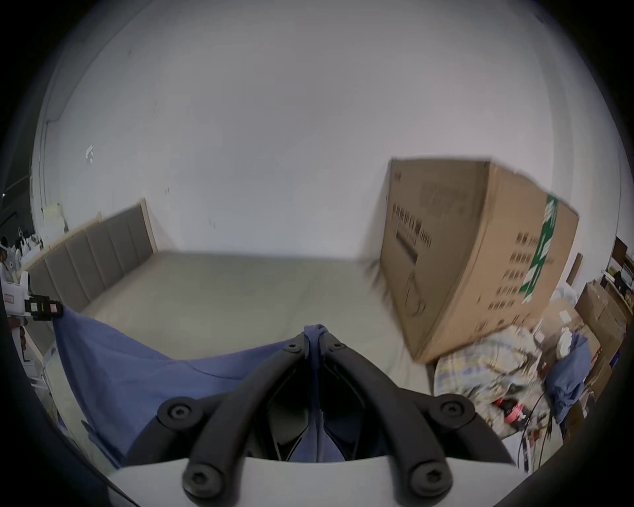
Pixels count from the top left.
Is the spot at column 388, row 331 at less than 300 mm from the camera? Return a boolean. False
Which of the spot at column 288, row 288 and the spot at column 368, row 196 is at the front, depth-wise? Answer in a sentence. It looks like the spot at column 288, row 288 is nearer.
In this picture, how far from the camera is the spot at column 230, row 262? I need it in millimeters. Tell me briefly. 903 mm, roughly.
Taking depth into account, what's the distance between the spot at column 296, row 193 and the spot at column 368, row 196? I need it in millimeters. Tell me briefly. About 339 mm.
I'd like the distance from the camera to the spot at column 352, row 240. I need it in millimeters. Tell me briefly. Looks like 939 mm.
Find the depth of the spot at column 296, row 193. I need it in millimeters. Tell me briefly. Roughly 855 mm.
